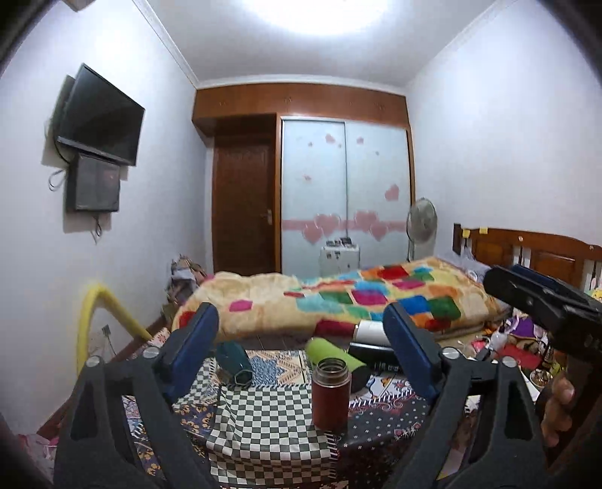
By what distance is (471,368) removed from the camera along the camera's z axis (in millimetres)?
61

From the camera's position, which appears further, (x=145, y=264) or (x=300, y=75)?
(x=300, y=75)

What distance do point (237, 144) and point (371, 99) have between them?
1.842 metres

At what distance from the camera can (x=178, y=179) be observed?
2.067 metres

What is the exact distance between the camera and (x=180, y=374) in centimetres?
7.0

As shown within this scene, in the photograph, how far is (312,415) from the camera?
0.300m

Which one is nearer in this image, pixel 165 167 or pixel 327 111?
pixel 165 167

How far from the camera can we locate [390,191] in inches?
95.24

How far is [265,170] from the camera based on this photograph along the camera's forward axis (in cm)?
293.8

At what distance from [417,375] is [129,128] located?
170.0cm

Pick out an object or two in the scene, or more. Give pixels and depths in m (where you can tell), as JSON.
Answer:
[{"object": "colourful quilt", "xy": [358, 297], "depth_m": 1.020}, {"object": "red-brown metal cup", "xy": [331, 393], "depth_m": 0.275}, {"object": "yellow tube", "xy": [85, 318]}, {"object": "teal cup", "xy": [234, 363], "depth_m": 0.416}, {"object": "green cup", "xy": [327, 349], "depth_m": 0.471}, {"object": "black cylinder", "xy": [373, 356], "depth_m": 0.447}]

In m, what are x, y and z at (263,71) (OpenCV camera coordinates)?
(-0.431, -1.914, 2.060)

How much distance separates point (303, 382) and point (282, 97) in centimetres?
265.0

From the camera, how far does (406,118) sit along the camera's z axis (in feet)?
7.654

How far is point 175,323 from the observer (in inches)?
31.39

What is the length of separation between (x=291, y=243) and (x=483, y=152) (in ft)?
6.610

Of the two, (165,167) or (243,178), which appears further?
(243,178)

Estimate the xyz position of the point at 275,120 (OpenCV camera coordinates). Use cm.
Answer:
(-30.1, -140.9, 241.5)
